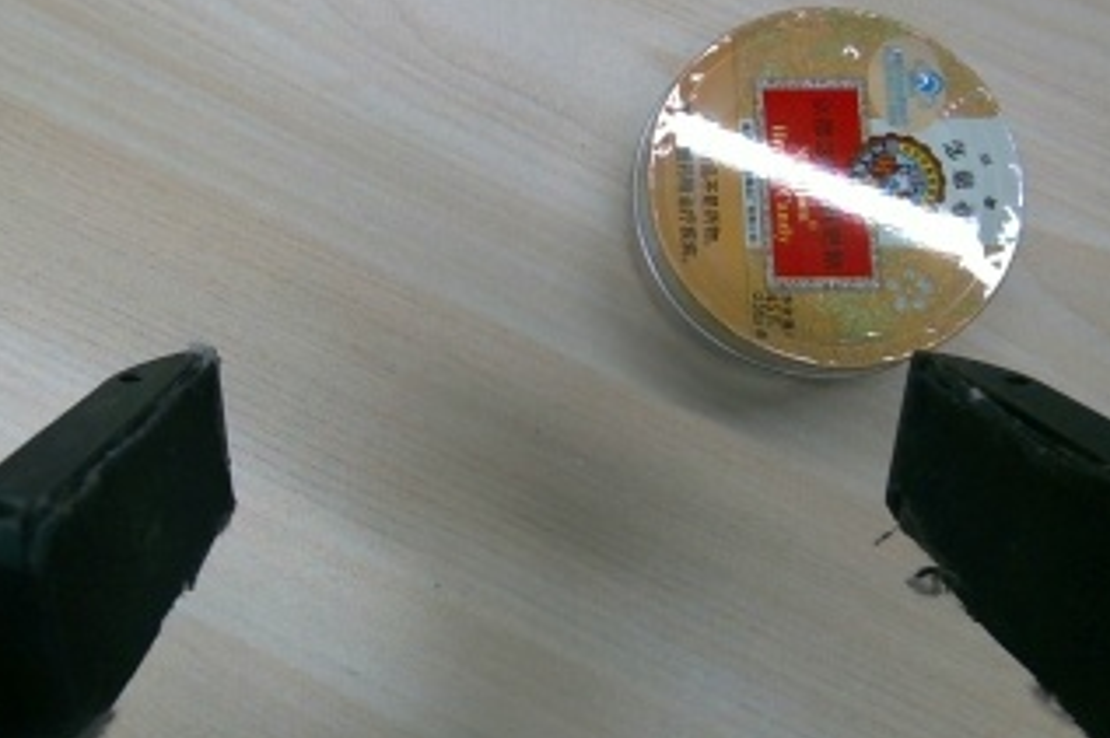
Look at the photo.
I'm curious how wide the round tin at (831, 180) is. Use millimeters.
70 mm
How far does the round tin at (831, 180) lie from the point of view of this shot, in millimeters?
138 mm
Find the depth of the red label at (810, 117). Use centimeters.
14.0 cm
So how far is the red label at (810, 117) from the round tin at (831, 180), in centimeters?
1.3 cm
